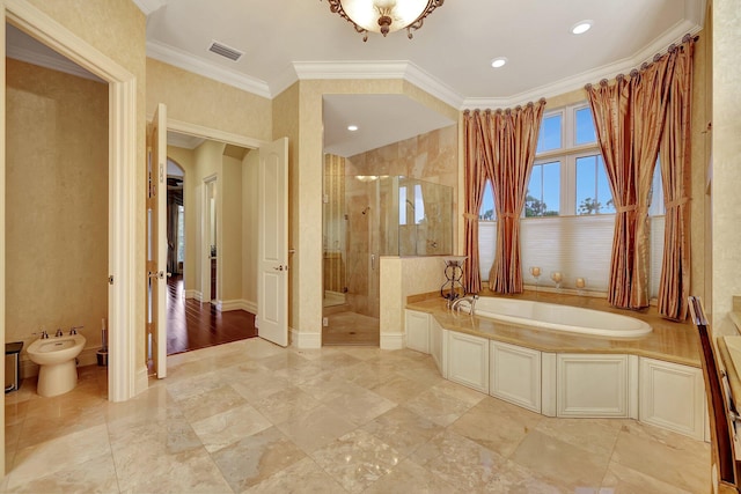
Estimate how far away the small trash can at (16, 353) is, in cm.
239.5
